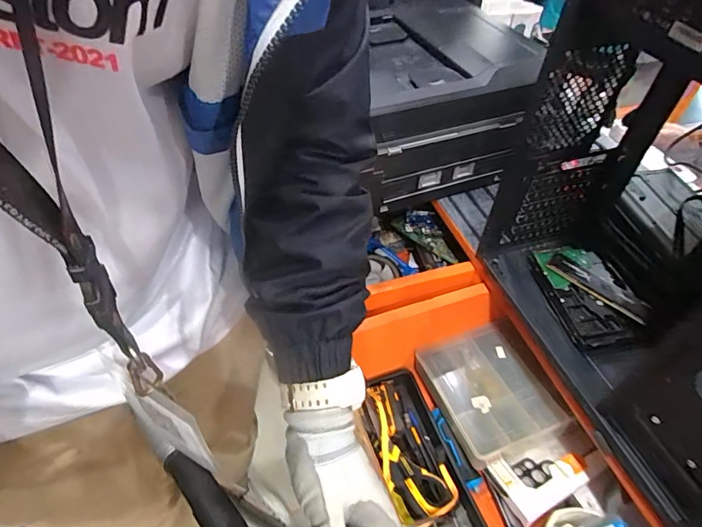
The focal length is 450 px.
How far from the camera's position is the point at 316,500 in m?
0.341

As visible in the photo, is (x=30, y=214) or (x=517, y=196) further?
(x=517, y=196)

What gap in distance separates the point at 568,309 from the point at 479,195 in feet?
0.884

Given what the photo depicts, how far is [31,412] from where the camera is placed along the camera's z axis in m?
0.380

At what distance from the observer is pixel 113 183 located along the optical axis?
9.58 inches

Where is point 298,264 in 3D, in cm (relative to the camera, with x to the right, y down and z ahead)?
(-4.1, 0.0, 34.8)

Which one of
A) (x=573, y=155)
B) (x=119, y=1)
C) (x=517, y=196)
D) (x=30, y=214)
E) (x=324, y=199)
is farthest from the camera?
(x=517, y=196)

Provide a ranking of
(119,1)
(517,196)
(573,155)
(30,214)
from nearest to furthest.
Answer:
(119,1), (30,214), (573,155), (517,196)

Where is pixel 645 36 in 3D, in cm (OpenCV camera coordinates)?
(23.2, -17.9, 34.4)

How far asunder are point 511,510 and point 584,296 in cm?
29.5

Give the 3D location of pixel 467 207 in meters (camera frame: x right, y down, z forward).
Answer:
(0.193, -0.093, 0.729)

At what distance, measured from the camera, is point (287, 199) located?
0.345 meters

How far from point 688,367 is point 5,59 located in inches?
19.91

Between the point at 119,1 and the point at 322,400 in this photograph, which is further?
the point at 322,400

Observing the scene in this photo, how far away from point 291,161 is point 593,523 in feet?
1.864

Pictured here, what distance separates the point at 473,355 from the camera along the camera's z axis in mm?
674

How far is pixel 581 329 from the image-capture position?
1.791 feet

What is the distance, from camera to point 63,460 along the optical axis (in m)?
0.452

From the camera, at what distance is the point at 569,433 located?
62.5cm

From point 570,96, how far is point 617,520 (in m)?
0.495

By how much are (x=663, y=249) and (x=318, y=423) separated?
0.553 m

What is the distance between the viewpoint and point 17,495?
16.67 inches

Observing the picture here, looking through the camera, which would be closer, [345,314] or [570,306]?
[345,314]
